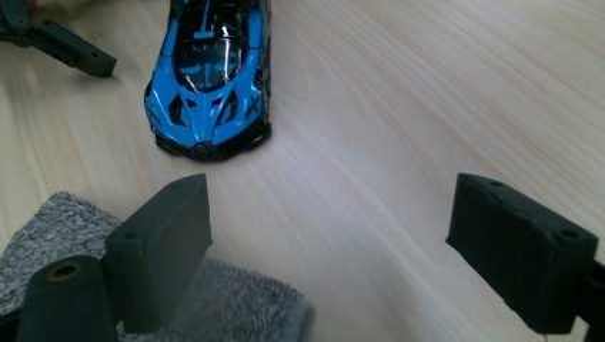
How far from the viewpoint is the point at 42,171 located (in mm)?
179

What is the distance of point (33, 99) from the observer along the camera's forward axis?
207 mm

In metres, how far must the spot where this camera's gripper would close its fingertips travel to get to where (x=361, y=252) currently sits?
0.05

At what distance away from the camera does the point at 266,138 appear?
0.18 m

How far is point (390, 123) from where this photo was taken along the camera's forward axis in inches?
7.00

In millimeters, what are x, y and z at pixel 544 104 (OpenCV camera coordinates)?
(140, -39, 176)

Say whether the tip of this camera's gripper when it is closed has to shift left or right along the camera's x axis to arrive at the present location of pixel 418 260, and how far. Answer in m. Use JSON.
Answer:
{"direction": "right", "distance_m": 0.045}

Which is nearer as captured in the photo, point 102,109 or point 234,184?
point 234,184

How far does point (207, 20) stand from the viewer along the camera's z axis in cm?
18.2

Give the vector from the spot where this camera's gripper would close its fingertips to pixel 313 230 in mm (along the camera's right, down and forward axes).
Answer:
(-3, 21, 40)

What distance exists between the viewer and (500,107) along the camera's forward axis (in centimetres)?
17.8

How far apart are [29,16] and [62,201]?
0.11 m

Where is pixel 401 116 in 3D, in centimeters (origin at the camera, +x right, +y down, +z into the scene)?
(5.8, -3.2, 18.0)

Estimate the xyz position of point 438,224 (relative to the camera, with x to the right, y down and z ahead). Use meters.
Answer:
(0.066, 0.026, 0.149)

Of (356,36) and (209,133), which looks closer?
(209,133)

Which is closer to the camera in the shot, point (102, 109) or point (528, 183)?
point (528, 183)

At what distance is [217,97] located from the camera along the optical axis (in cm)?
16.6

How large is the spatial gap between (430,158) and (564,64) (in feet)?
0.37

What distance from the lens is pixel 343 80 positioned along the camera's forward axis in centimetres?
19.5

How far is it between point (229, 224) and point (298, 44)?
0.13 metres

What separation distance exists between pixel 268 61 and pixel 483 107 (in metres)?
0.13

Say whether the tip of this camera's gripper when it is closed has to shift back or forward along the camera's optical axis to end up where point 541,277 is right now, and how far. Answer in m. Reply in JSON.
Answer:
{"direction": "back", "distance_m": 0.048}

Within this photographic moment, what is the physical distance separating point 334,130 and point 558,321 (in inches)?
5.15

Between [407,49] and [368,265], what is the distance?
0.474ft

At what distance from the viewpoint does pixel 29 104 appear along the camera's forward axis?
20.5 cm

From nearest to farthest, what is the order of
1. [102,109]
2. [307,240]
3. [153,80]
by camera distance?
1. [307,240]
2. [153,80]
3. [102,109]

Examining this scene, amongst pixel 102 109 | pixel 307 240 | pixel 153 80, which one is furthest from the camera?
pixel 102 109
